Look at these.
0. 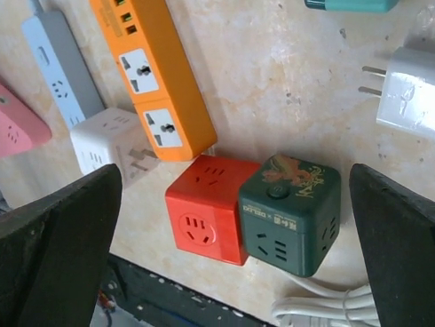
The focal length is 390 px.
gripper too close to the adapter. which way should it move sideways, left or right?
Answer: left
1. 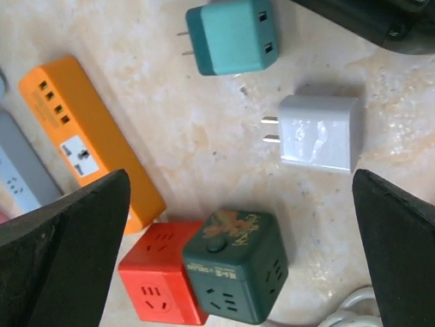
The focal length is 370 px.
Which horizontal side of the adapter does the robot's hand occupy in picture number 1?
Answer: right
